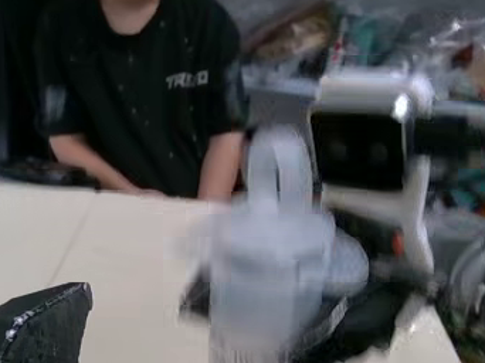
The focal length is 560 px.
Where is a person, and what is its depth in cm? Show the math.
Position in the image: (139, 47)
Opposite edges: (34, 60), (236, 60)
Apparent size = 236 - 34 = 202 px
Real size ≈ 38.9 cm
Depth = focal length · real size / apparent size = 560 · 38.9 / 202 = 107.8 cm
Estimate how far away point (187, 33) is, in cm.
105.5
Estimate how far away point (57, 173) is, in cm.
95.2
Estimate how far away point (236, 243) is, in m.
0.157
